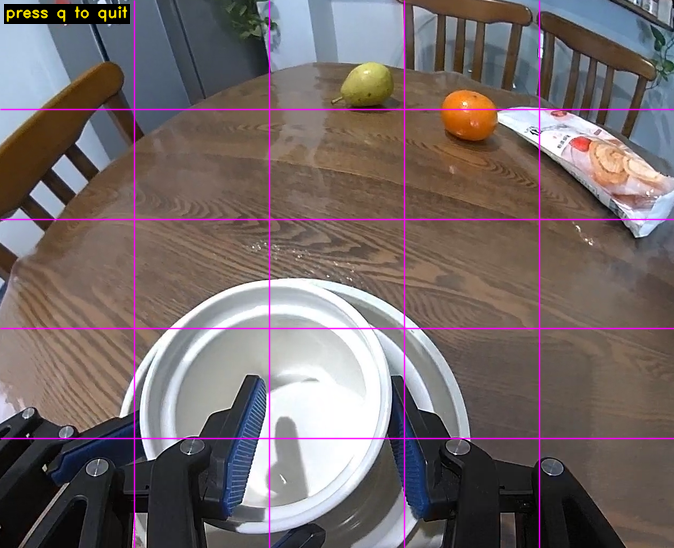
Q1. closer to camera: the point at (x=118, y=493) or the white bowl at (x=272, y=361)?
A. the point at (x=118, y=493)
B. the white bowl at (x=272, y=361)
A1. A. the point at (x=118, y=493)

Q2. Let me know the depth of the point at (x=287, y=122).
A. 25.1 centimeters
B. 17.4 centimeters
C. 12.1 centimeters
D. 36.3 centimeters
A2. D. 36.3 centimeters

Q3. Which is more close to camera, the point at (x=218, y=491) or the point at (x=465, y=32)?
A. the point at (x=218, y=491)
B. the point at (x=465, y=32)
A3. A. the point at (x=218, y=491)

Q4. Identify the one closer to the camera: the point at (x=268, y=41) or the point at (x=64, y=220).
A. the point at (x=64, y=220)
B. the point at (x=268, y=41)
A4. A. the point at (x=64, y=220)

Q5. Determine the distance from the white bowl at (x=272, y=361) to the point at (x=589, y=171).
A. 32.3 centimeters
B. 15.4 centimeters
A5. A. 32.3 centimeters

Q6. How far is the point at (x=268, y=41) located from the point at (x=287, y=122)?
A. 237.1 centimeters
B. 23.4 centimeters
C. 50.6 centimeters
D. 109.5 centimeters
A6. D. 109.5 centimeters

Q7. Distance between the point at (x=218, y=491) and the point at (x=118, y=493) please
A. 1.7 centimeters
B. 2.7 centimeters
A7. B. 2.7 centimeters

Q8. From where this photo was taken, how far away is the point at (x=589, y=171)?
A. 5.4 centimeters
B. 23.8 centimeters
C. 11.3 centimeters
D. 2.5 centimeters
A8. B. 23.8 centimeters

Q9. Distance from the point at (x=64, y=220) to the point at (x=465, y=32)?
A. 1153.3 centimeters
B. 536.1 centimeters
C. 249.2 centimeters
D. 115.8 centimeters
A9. D. 115.8 centimeters

